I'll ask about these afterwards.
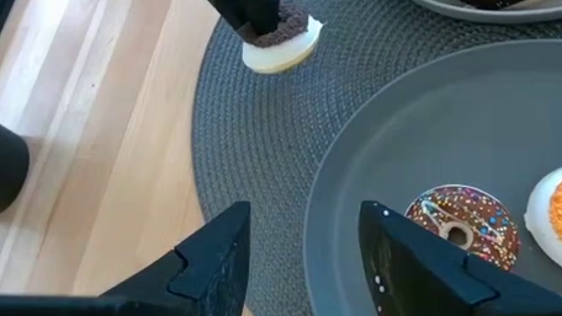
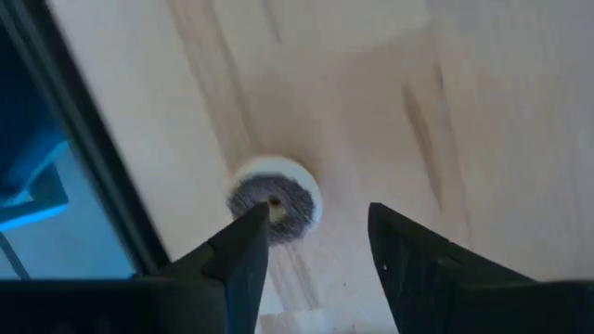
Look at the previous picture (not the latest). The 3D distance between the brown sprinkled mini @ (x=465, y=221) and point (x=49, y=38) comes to 40 centimetres.
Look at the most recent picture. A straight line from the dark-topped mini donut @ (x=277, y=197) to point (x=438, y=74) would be 9 centimetres long.
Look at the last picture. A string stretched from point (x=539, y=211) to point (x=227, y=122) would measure 17 centimetres.
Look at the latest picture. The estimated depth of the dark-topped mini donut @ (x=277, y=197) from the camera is 15 centimetres.
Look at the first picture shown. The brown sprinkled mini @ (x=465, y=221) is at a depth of 19 centimetres.
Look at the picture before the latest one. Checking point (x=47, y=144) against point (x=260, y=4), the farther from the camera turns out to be point (x=47, y=144).
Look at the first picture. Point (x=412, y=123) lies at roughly 22 centimetres from the camera.
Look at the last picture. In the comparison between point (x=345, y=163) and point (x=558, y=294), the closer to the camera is point (x=558, y=294).
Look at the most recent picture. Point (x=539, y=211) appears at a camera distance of 15 centimetres.
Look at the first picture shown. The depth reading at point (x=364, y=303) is 20 centimetres.
